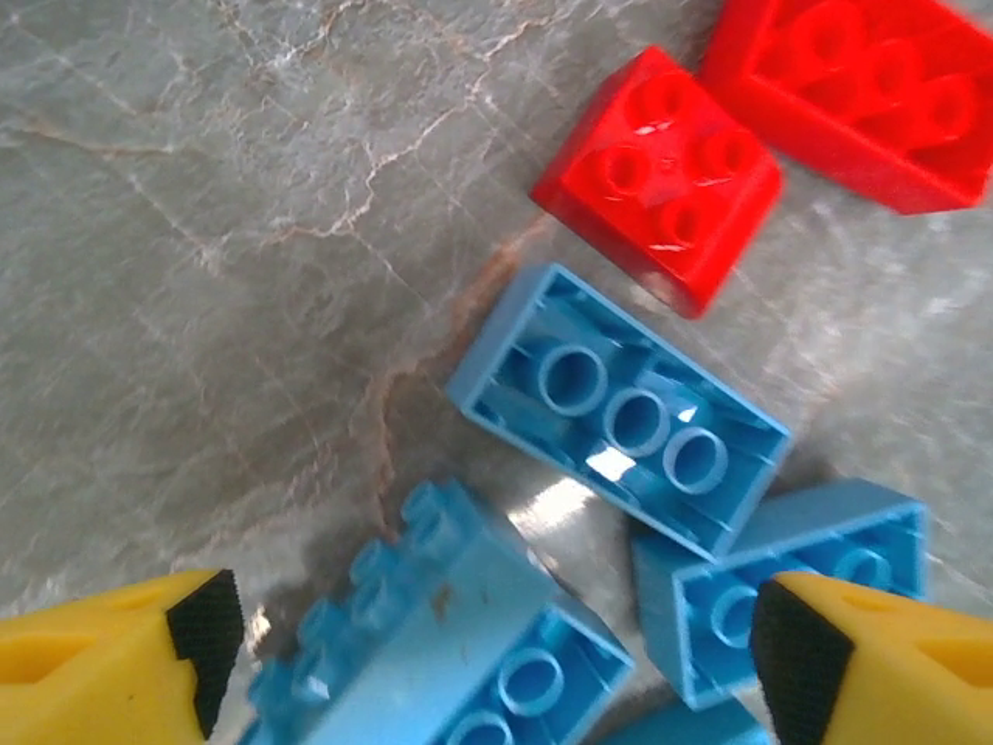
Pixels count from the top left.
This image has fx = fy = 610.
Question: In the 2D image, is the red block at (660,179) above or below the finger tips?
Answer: Above.

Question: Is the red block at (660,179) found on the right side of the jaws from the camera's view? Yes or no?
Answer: Yes.

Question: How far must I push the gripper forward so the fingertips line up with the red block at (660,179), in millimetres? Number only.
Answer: 52

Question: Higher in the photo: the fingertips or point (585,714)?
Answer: The fingertips.

